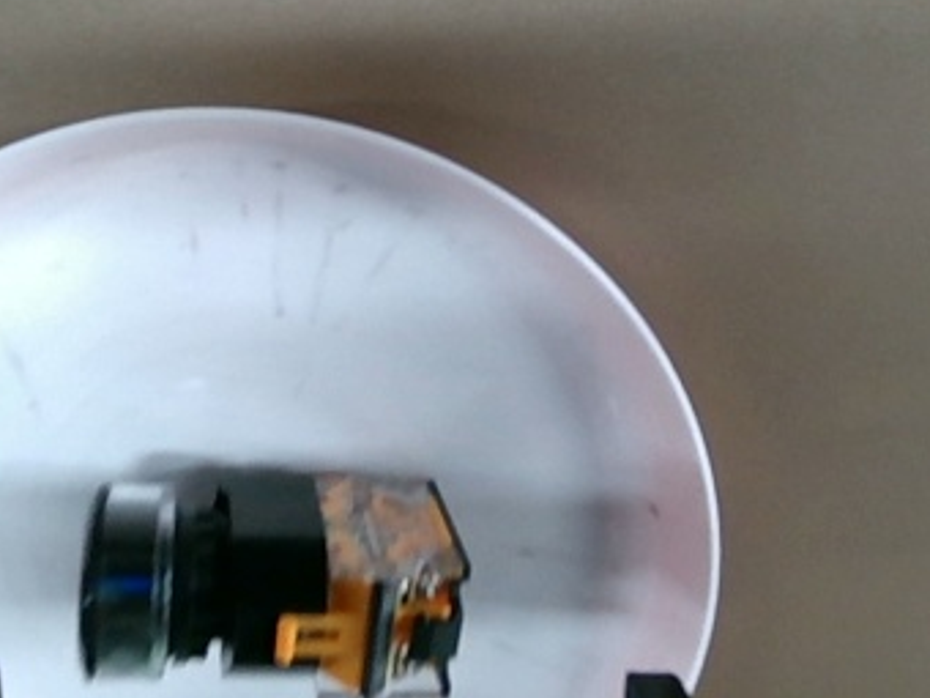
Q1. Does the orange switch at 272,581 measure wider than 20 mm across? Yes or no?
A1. Yes.

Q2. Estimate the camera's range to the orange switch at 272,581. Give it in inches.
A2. 7.3 in.

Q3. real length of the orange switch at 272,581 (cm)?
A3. 6.6 cm.

